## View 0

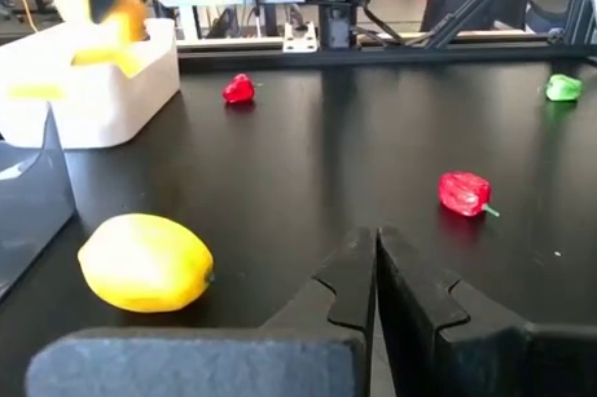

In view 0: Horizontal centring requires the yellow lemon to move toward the right.
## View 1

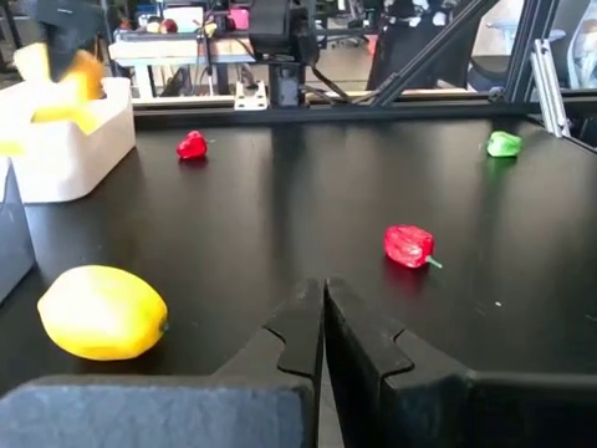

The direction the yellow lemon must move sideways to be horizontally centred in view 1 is right.
